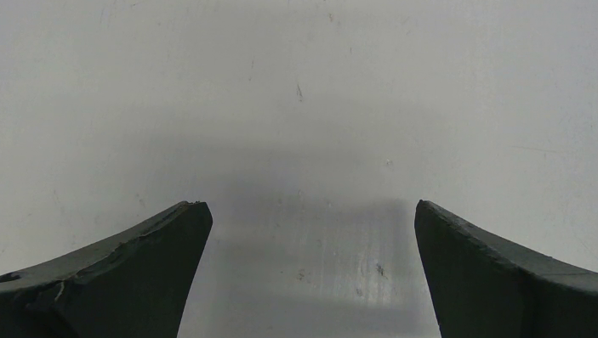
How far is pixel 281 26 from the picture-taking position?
0.209 metres

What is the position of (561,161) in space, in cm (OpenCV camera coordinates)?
(13.3, -0.4, 18.1)

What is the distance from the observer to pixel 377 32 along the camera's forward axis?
0.674 feet

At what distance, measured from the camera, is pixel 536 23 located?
0.202 meters

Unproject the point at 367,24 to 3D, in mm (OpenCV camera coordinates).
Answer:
(39, -82, 207)

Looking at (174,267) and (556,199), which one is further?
(556,199)

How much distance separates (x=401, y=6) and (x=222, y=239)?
0.163m

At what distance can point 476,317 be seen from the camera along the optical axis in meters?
0.094

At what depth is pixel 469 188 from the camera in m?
0.180

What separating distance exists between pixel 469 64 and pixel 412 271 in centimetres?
11.6

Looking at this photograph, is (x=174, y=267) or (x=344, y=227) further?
(x=344, y=227)

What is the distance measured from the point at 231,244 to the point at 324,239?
4.4cm

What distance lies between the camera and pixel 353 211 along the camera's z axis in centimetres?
17.9

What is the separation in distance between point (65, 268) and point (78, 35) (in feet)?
0.610

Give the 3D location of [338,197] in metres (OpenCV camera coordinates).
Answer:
(0.019, 0.014, 0.181)

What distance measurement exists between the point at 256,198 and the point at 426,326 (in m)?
0.099

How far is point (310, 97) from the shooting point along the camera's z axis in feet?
0.644

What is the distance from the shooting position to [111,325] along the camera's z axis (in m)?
0.085

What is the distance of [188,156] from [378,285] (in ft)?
0.373

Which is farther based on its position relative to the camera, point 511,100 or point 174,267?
point 511,100

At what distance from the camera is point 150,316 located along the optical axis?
10.5cm
